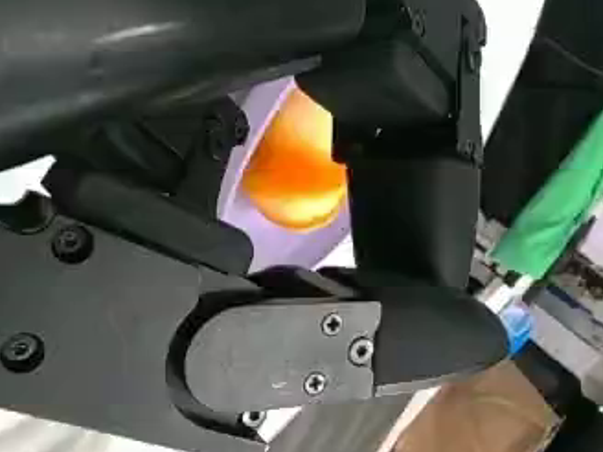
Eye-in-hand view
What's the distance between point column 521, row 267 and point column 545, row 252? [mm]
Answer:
about 40 mm
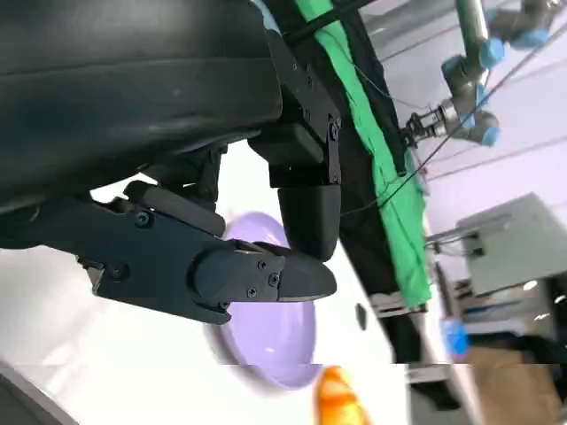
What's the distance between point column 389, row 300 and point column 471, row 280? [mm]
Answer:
about 504 mm
